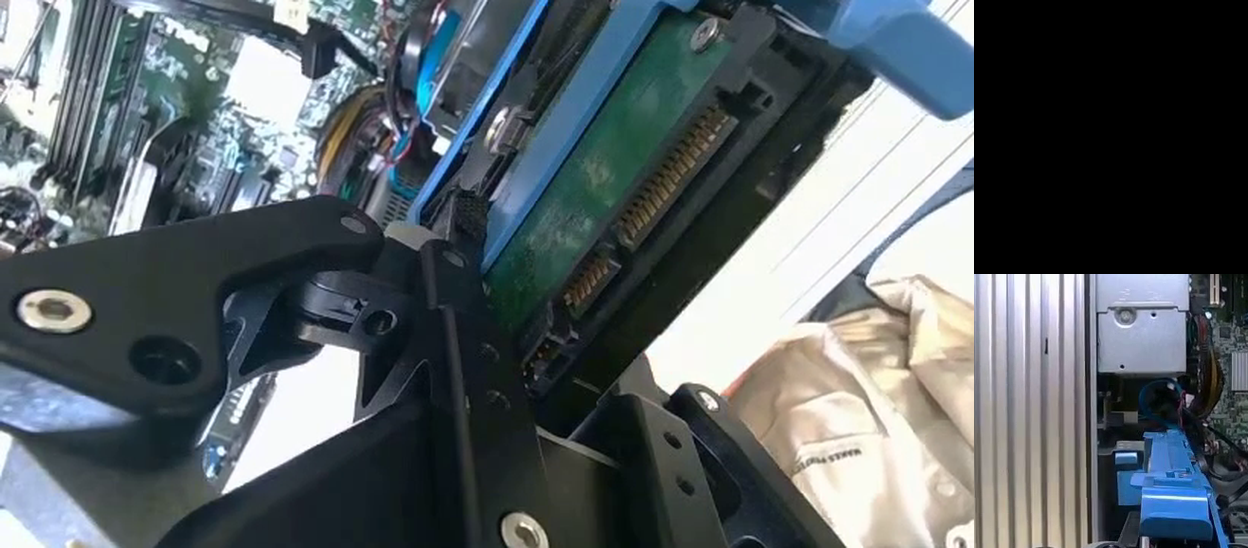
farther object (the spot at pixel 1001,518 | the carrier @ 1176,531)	spot at pixel 1001,518
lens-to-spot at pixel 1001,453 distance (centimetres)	44.6
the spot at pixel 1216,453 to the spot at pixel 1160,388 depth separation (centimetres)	6.1
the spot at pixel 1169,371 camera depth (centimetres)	26.4
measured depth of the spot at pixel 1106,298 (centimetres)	26.4
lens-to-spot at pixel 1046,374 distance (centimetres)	44.2
